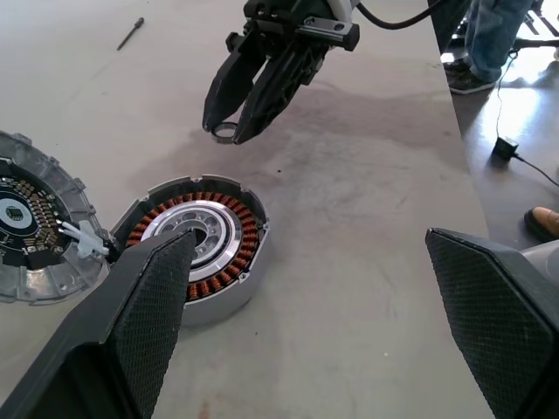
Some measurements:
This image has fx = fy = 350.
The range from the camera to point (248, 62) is 0.232 metres.
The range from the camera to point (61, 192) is 0.181 metres.
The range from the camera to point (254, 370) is 0.173 metres.
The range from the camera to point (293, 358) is 0.176 metres.
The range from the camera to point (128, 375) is 0.062 metres.
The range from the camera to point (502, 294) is 0.070 metres.
